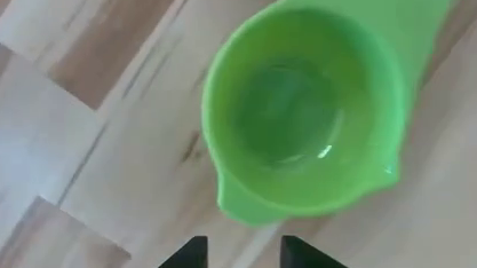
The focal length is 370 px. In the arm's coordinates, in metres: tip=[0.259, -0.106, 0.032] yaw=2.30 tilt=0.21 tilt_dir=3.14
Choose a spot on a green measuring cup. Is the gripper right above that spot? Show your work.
Green measuring cup: at (318, 67)
Spot straight below the gripper: (224, 215)
Error right in the image ≈ 0.032 m
Error up in the image ≈ 0.058 m
Image right, in the arm's axes = (cos(yaw), sin(yaw)) = (cos(2.30), sin(2.30)) = (-0.666, 0.746)
Image up, in the arm's axes = (-sin(yaw), cos(yaw)) = (-0.746, -0.666)
Move = error right × image right + error up × image up = 0.032 × (-0.666, 0.746) + 0.058 × (-0.746, -0.666) = (-0.065, -0.015) m
Target = tip + move = (0.259, -0.106) + (-0.065, -0.015) = (0.194, -0.121) m
Distance to move = √((-0.065)² + (-0.015)²) = 0.067 m
Lined up (within 0.02 m)? 0.067 ≥ 0.02, so no
